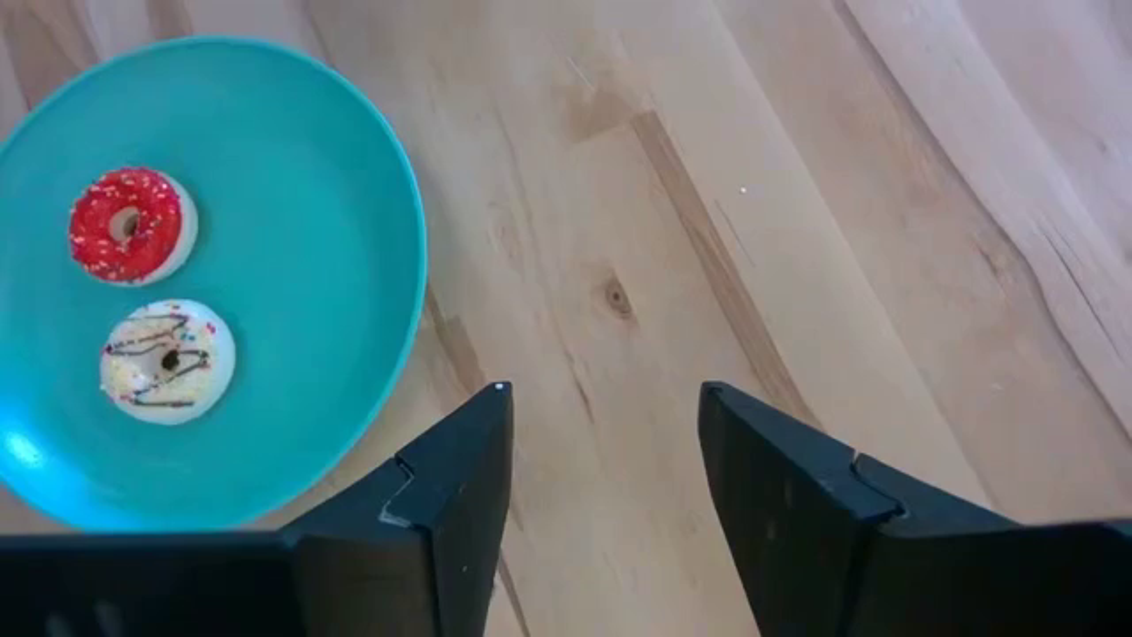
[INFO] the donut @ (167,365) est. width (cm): 5
